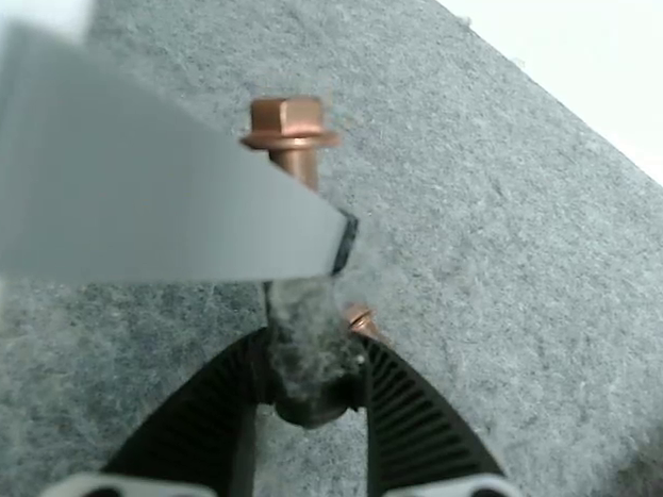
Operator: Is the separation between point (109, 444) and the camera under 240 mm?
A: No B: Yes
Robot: B
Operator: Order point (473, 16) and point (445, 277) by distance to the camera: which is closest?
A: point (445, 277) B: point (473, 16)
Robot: A
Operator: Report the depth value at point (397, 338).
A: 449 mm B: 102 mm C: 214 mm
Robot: C
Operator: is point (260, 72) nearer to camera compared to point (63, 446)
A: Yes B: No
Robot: B
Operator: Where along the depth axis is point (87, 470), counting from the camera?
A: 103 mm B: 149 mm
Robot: B
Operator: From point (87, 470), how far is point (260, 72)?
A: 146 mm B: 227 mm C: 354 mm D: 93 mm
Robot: B
